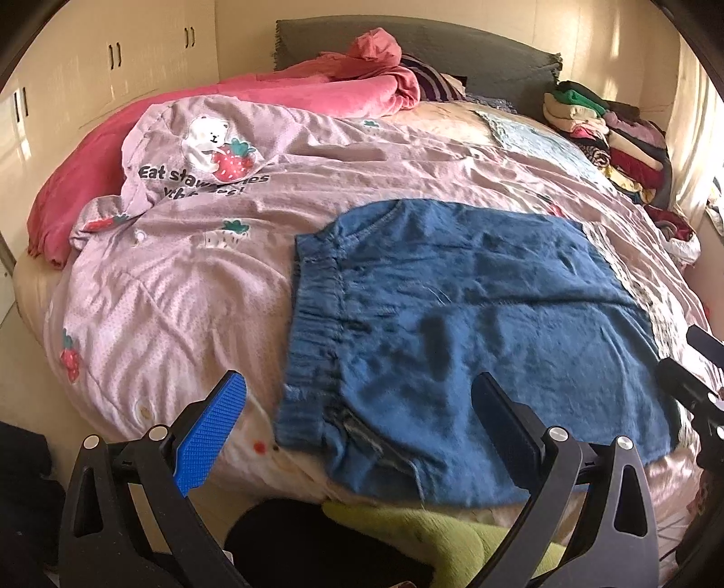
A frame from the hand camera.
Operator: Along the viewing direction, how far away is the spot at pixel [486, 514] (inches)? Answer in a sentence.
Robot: The estimated depth of the spot at pixel [486, 514] from the camera is 5.5 inches.
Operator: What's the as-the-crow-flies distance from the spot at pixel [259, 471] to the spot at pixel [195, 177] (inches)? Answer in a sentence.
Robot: The spot at pixel [259, 471] and the spot at pixel [195, 177] are 15.6 inches apart.
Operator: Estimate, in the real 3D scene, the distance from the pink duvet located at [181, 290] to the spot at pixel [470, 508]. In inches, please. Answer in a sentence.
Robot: The distance from the pink duvet located at [181, 290] to the spot at pixel [470, 508] is 12.4 inches.
